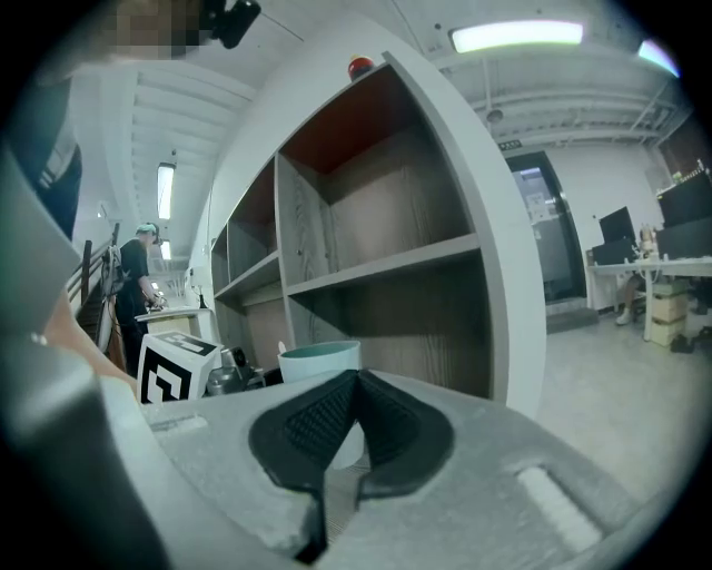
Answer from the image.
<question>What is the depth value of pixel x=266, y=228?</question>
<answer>20.7 inches</answer>
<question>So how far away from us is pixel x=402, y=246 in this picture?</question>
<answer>10.6 inches</answer>
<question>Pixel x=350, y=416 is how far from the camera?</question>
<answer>3.7 inches</answer>
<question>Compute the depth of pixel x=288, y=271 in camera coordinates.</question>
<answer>9.9 inches</answer>
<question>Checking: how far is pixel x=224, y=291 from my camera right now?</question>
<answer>18.7 inches</answer>
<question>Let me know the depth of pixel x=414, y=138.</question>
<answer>9.3 inches</answer>
